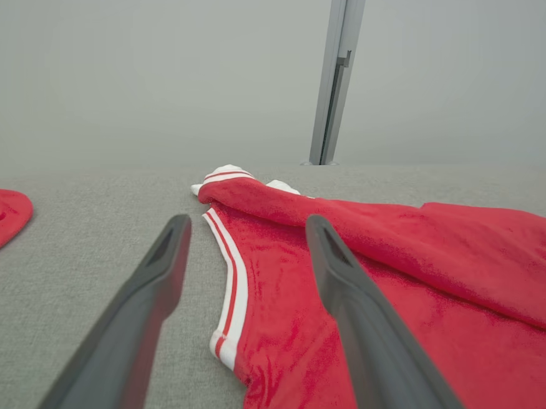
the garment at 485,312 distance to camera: 8.9 in.
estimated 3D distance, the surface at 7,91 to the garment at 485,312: 33.4 in.
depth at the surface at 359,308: 2.8 in.
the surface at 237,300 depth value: 8.7 in.
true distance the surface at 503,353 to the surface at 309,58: 24.1 in.
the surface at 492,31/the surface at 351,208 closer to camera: The surface at 351,208.
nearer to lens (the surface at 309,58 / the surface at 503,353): The surface at 503,353.
